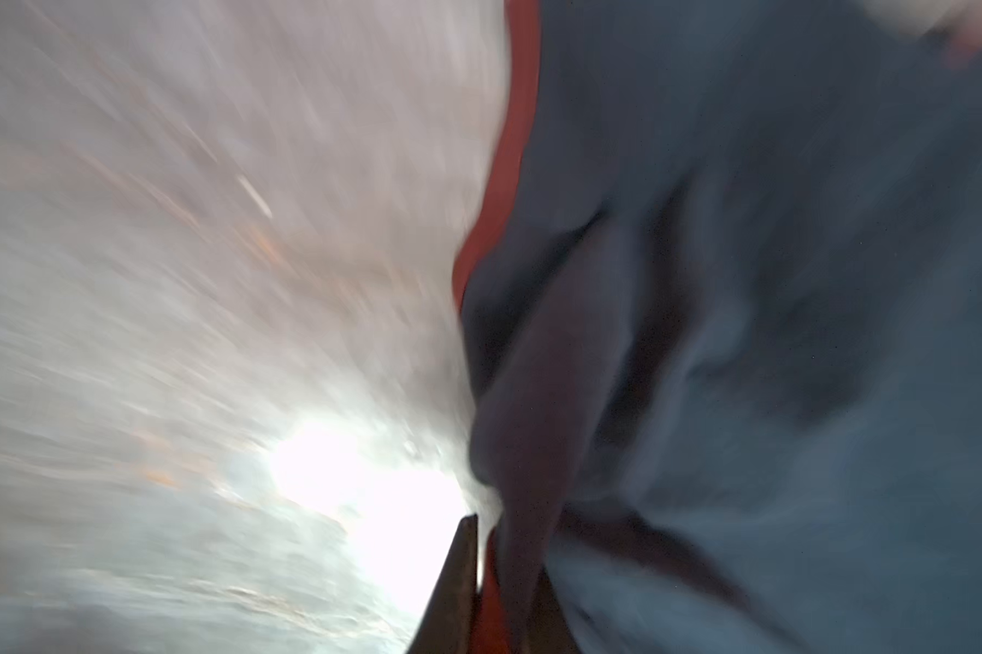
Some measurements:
[request] From the wrist camera, does the maroon-trimmed armhole at (520, 36) show up left or right of the gripper? Return JSON.
[reply] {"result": "right"}
[request] Point the gripper at the maroon-trimmed armhole at (520, 36): going by the camera picture, up or down? Return JSON.
[reply] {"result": "up"}
[request] What is the depth gap between the gripper fingertips and the maroon-trimmed armhole at (520, 36), along the approach direction only? (Unit: metres) Roughly is fine. Return JSON.
[reply] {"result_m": 0.15}
